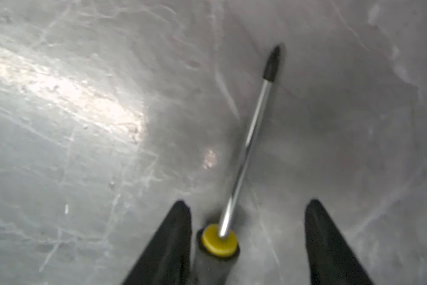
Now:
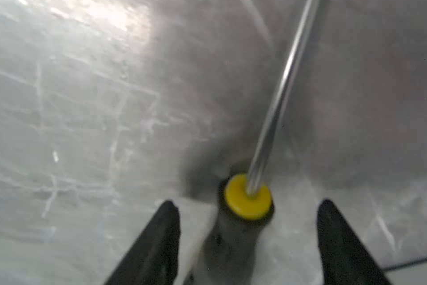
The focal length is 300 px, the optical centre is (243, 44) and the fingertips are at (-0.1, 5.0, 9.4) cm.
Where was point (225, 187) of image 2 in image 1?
[201, 234]
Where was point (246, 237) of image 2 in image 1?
[219, 272]
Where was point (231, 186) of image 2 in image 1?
[206, 232]
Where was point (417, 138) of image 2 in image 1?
[343, 192]
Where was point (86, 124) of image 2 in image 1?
[98, 179]
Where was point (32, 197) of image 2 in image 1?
[35, 250]
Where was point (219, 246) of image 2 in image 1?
out of view
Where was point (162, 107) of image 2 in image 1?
[159, 166]
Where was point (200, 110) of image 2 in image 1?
[186, 168]
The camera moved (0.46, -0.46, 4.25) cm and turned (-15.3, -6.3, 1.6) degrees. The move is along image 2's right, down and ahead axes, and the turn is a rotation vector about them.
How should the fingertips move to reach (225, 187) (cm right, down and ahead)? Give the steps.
Same point in image 1: (201, 234)
Lens distortion: small
Corrected for the turn = (201, 234) rotated by (15.3, 6.3, -1.6) degrees = (241, 135)
Disparity in y = 135 - 187 = -52 px
Pixels from centre = 135 - 44 = 91 px
Depth = (focal length * move down - pixels from centre * move ahead) / disparity = (300 * (-0.46) - 91 * 4.25) / (-52) = (-138 - 386.75) / (-52) = -524.75 / (-52) = 10.1 cm
Right of the camera: about -0.6 cm
Down from the camera: about 4.5 cm
From the fingertips = (right, down, depth) - fingertips = (-0.6, 4.5, 10.1) - (-0.1, 5.0, 9.4) = (-0.5, -0.5, 0.7) cm
Is that point where the fingertips would close? maybe
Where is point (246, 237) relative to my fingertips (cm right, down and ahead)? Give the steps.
Same point in image 1: (219, 272)
Lens distortion: small
Corrected for the turn = (219, 272) rotated by (15.3, 6.3, -1.6) degrees = (258, 165)
Disparity in y = 165 - 237 = -72 px
Pixels from centre = 165 - 44 = 121 px
Depth = (focal length * move down - pixels from centre * move ahead) / disparity = (300 * (-0.46) - 121 * 4.25) / (-72) = (-138 - 514.25) / (-72) = -652.25 / (-72) = 9.1 cm
Right of the camera: about 0.1 cm
Down from the camera: about 5.5 cm
From the fingertips = (right, down, depth) - fingertips = (0.1, 5.5, 9.1) - (-0.1, 5.0, 9.4) = (0.2, 0.5, -0.3) cm
Is that point where the fingertips would close? yes
